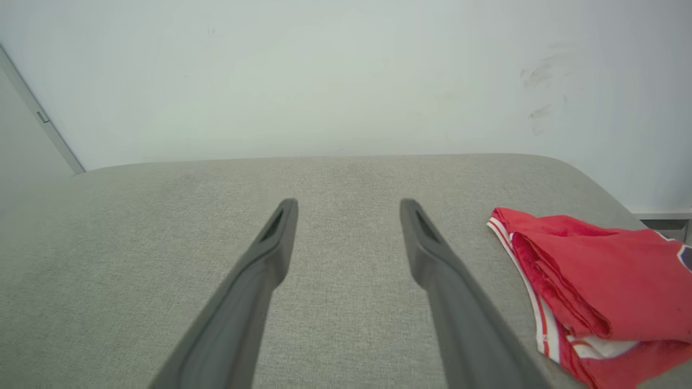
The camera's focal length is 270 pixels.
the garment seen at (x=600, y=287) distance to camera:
8.0 in
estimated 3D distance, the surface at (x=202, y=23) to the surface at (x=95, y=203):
17.8 in
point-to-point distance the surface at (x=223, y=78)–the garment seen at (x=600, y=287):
30.7 in
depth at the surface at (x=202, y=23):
23.7 in
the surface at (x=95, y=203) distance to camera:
17.8 in
